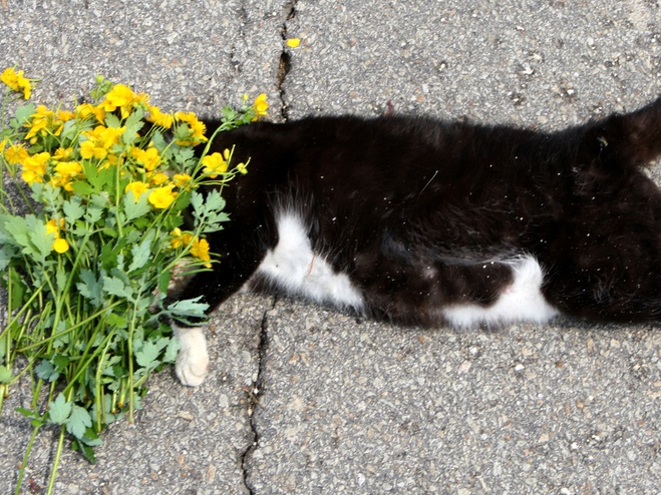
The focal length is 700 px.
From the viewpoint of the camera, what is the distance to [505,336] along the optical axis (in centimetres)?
249

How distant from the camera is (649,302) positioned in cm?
236

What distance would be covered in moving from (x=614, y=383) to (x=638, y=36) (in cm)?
140

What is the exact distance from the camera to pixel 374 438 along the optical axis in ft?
7.85

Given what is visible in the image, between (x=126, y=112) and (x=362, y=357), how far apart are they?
115 centimetres

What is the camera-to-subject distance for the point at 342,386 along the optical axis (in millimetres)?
2460

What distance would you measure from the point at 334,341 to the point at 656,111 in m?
1.43

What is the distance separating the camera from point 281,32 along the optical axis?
283cm

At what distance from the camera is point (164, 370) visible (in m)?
2.47

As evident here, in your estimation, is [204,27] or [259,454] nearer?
[259,454]

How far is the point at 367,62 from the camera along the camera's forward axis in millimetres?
2783

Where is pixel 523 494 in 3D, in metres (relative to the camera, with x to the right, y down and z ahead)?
(0.65, 0.84, 2.30)

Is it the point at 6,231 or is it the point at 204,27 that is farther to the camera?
the point at 204,27

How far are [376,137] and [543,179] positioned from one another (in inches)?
24.1

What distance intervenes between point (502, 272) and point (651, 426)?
744 mm

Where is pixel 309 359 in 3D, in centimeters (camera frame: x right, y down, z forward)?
(-7, 40, 250)

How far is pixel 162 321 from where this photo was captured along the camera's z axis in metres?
2.48

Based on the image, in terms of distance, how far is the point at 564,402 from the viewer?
7.85 ft

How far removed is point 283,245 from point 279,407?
0.58 metres

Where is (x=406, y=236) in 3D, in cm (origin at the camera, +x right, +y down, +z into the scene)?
(27, -4, 247)
